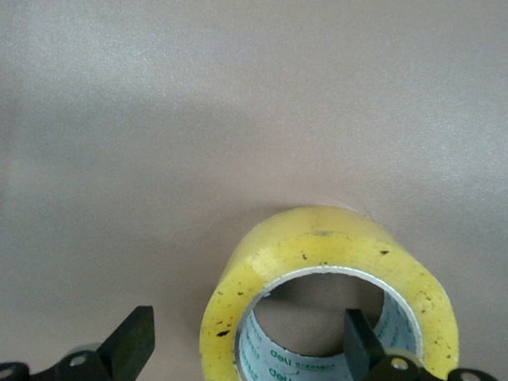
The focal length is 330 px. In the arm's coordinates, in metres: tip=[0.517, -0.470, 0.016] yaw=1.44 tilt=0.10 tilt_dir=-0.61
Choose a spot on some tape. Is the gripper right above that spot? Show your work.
Tape: pixel (314, 240)
Spot straight below the gripper: (249, 326)
Gap right in the image ≈ 0.030 m
Gap up in the image ≈ 0.054 m
Image right, in the arm's axes = (cos(yaw), sin(yaw)) = (cos(1.44), sin(1.44)) = (0.130, 0.991)
Image up, in the arm's axes = (-sin(yaw), cos(yaw)) = (-0.991, 0.130)
Move = gap right · image right + gap up · image up = 0.030 · (0.130, 0.991) + 0.054 · (-0.991, 0.130) = (-0.050, 0.037) m
Goal = tip + move = (0.517, -0.470) + (-0.050, 0.037) = (0.467, -0.433) m
Length of the move = √((-0.050)² + 0.037²) = 0.062 m
Lined up (within 0.02 m)? 0.062 ≥ 0.02, so no
